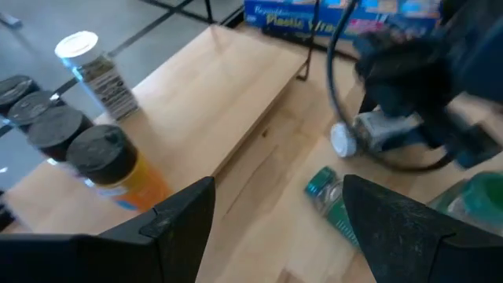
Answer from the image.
Determine whether the gripper is lined up with the white lid seen at (x=343, y=141) to a tolerance of 5 cm. No.
If the end effector wanted to touch the jar seen at (x=84, y=58), how should it shift along each of its own axes? Left 19.1 cm / up 4.9 cm / forward 18.6 cm.
How far is the white lid seen at (x=343, y=141) beyond where the jaws currently end, along the gripper axis? Approx. 20.1 cm.
